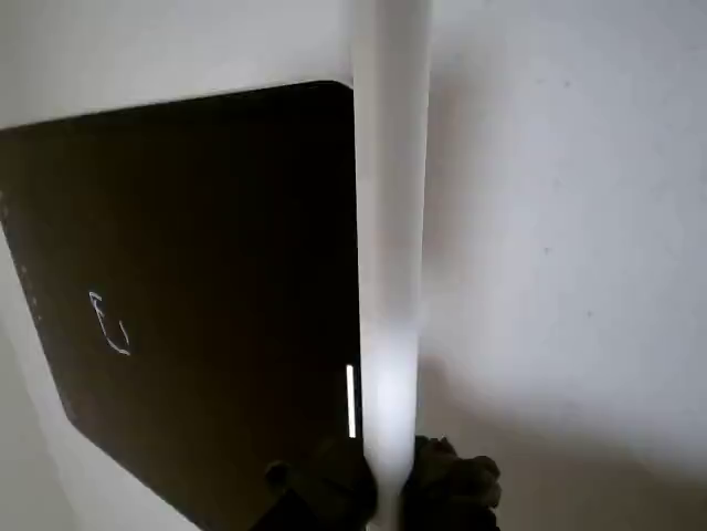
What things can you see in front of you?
I can see a white pen-like stick, a dark tablet-like device, a pale surface and the dark tips of my gripper.
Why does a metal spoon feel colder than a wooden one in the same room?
Metal conducts heat away from your hand faster than wood does, so it feels colder even at the same temperature.
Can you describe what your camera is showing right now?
I see a white, pen-like stick close to the camera between my dark gripper fingers, with a black tablet-like device lying on a pale surface behind it.
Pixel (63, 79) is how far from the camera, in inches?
Its depth is about 8 in.
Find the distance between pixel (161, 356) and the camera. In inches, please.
Around 7 in.
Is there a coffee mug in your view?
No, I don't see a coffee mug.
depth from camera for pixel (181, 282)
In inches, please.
The camera is 6 in from pixel (181, 282).
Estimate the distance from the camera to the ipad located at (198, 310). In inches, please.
I'd estimate 6 in.
